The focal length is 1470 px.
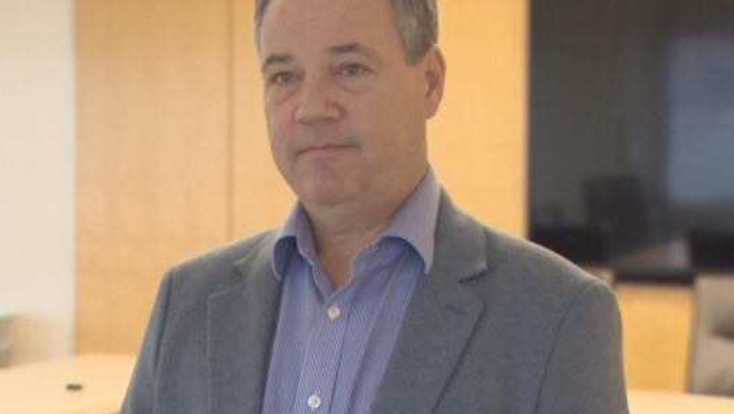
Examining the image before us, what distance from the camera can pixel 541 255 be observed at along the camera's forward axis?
5.10ft

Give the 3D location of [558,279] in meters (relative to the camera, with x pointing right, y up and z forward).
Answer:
(0.19, -0.07, 1.51)

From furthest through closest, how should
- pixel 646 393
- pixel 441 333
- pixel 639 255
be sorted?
pixel 639 255, pixel 646 393, pixel 441 333

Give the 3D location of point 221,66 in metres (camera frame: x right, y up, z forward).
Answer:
(-0.65, 0.63, 6.53)

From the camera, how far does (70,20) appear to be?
6.82 m

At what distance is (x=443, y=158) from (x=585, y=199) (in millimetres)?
622

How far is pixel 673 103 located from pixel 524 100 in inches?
23.8

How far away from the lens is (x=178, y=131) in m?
6.64

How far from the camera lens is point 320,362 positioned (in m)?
1.54

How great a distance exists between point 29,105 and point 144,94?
24.0 inches

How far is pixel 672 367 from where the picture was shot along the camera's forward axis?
5.84 meters

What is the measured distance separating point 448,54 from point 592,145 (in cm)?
71

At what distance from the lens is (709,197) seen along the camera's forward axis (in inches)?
225

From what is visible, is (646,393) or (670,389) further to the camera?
(670,389)

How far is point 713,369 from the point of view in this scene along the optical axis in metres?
4.56

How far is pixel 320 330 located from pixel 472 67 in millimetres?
4570

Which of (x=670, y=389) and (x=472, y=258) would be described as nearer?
(x=472, y=258)

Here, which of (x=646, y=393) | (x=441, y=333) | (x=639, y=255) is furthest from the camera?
(x=639, y=255)

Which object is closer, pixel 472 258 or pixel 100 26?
pixel 472 258

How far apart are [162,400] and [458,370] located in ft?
1.12

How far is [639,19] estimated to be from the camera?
5.76 metres

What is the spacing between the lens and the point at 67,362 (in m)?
5.15

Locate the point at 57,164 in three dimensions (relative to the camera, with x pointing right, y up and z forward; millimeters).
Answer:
(-1457, 201, 6873)
